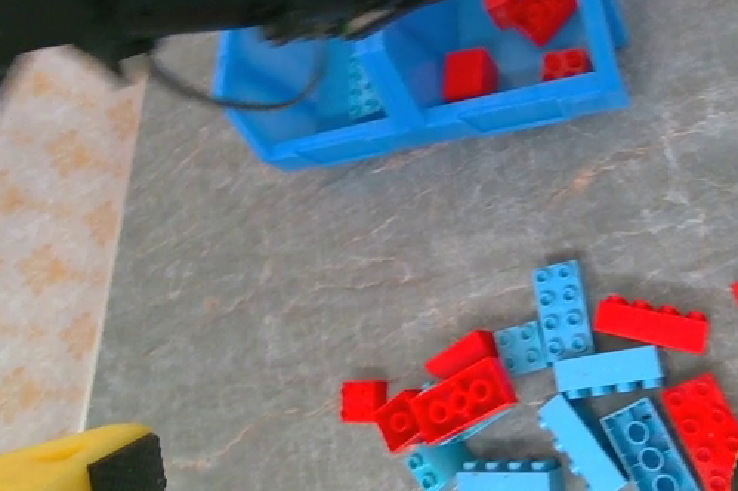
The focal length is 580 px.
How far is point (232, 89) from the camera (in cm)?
46.2
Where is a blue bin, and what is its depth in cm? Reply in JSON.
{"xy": [401, 61], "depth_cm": 40.3}
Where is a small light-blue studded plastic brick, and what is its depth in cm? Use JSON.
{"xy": [522, 482], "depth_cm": 35.8}
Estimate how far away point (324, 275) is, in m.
0.509
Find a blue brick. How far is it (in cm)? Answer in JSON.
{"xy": [638, 434], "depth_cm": 34.7}
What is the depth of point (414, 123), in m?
0.424
